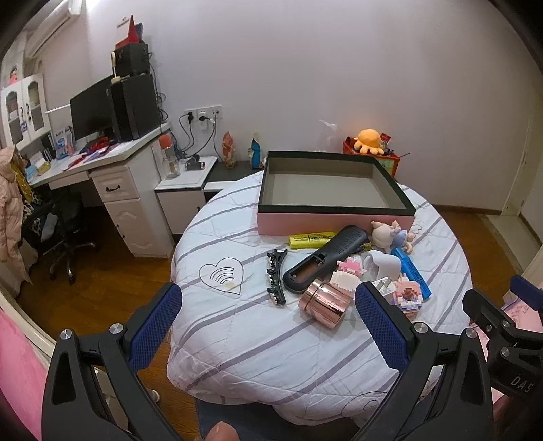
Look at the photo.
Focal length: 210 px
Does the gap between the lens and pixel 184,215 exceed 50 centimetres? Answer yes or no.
yes
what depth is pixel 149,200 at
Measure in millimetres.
~1030 millimetres
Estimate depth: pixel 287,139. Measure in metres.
~1.26 metres
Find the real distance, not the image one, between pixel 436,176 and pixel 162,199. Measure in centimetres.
~209 centimetres
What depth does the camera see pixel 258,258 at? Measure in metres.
~0.31 metres
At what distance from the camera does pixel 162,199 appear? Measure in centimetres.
~112 centimetres
